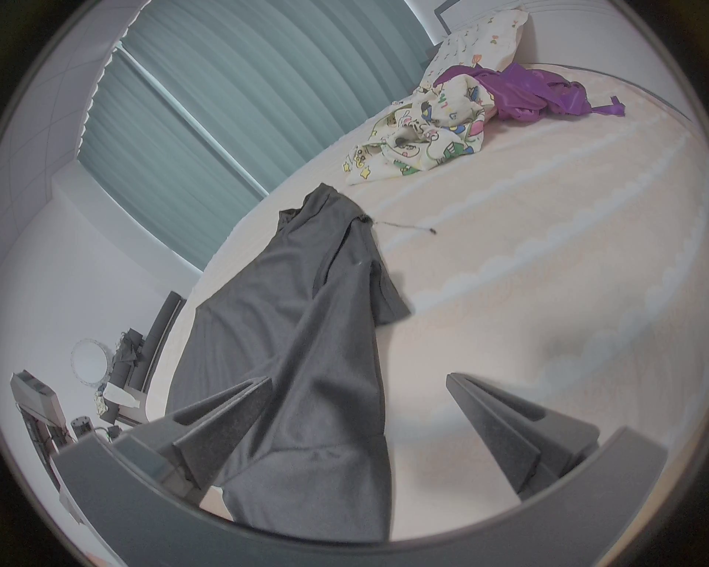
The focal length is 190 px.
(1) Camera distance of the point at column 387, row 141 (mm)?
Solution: It's about 251 millimetres away.
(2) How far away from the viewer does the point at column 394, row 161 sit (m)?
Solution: Somewhere near 0.249 metres.
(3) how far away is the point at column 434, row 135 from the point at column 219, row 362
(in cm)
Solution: Close to 43.3 centimetres.
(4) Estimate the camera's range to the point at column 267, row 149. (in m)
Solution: Close to 1.258 metres.
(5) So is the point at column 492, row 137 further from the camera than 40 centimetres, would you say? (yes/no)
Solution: no
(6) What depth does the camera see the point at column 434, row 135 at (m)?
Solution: It's 0.191 metres away.
